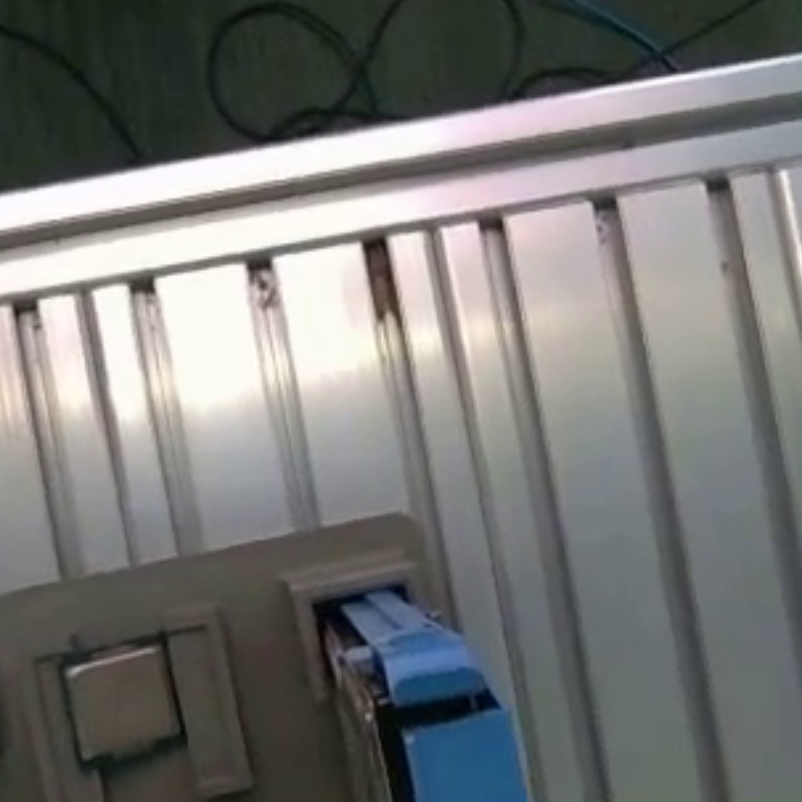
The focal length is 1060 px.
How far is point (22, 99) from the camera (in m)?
1.197
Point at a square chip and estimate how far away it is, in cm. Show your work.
Location: (117, 700)
Edges: (111, 648), (132, 755)
Span in pixels = sqrt((132 - 111)**2 + (755 - 648)**2) = 109 px
Actual span ~ 3.4 cm
Distance from the camera = focal length * actual span / span in pixels = 1060 * 3.4 / 109 = 33.1 cm
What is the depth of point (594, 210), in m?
0.361
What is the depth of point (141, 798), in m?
0.340
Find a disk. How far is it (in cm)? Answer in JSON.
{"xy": [443, 750], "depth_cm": 19.2}
